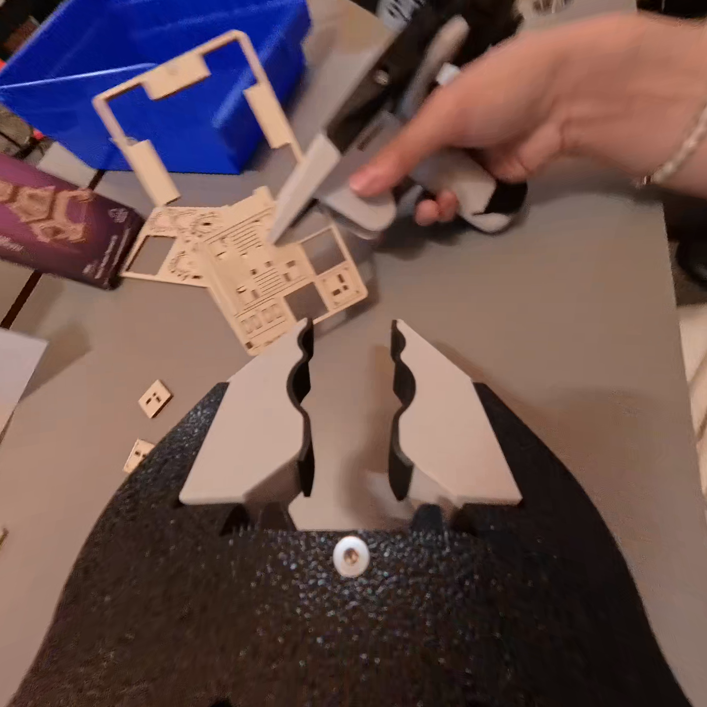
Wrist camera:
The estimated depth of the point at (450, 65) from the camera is 19.1 cm.
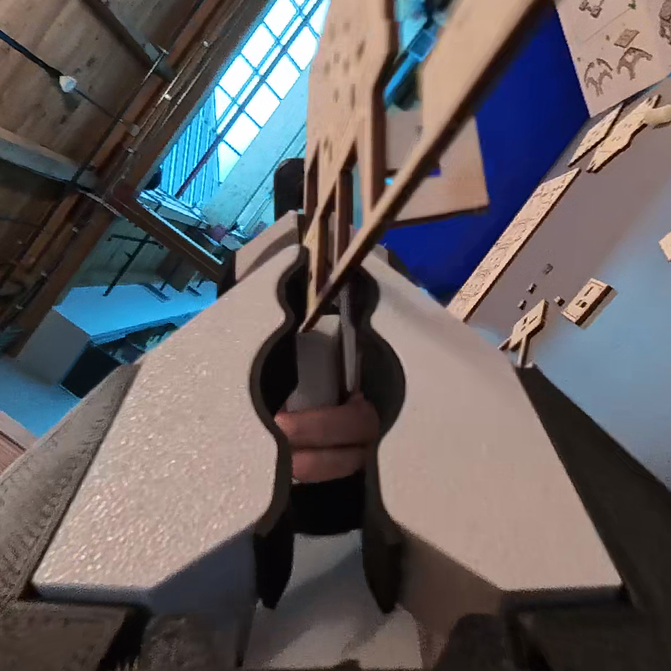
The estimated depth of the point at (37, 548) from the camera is 6.8 cm.
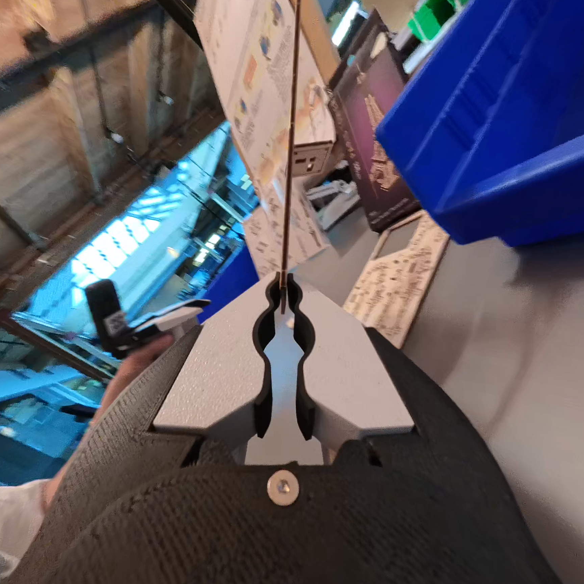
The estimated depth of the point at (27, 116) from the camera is 299.4 cm.
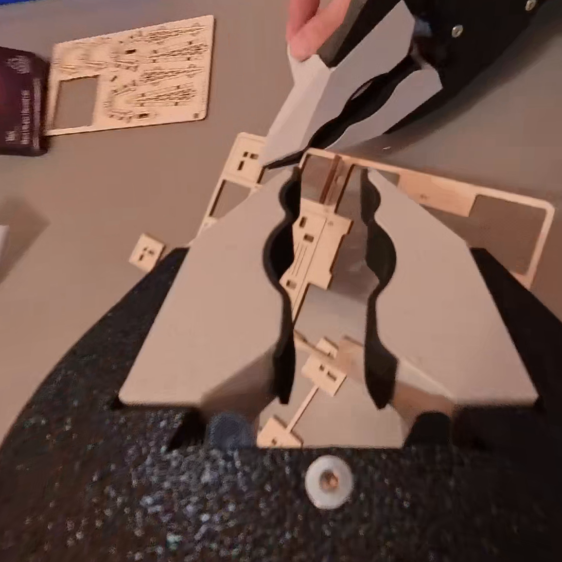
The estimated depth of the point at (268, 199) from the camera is 11.3 cm.
